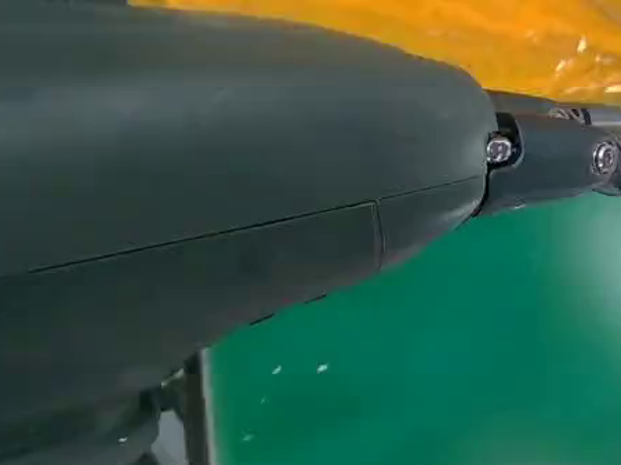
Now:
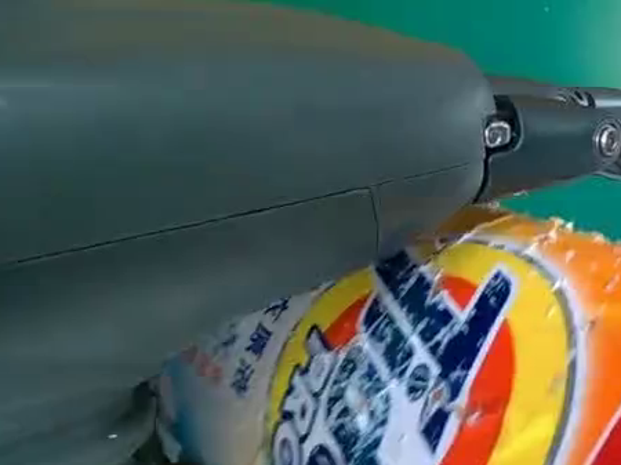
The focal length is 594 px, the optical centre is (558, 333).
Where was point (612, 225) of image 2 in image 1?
[575, 427]
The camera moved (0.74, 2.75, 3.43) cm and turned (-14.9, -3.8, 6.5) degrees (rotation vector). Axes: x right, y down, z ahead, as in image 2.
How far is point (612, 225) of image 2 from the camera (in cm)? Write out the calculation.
Match in image 1: (575, 427)
Lens distortion: small
Corrected for the turn = (575, 427) rotated by (14.9, 3.8, -6.5) degrees = (616, 267)
Shift in y = 267 - 225 = 42 px
Pixels from centre = 267 - 333 = -66 px
Depth = (focal length * move down - pixels from centre * move ahead) / shift = (594 * 2.75 - (-66) * 3.43) / 42 = (1633.5 - (-226.38)) / 42 = 1859.88 / 42 = 44.3 cm
